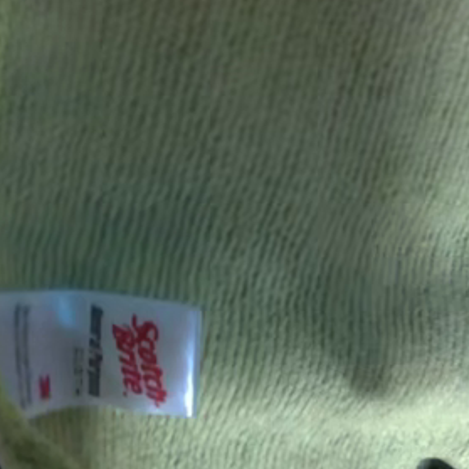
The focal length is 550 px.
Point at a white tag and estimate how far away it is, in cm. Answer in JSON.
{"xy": [93, 348], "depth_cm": 9.8}
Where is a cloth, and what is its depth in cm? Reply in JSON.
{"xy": [417, 173], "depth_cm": 10.9}
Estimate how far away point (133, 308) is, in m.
0.10
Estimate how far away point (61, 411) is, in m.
0.10
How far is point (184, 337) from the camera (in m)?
0.10
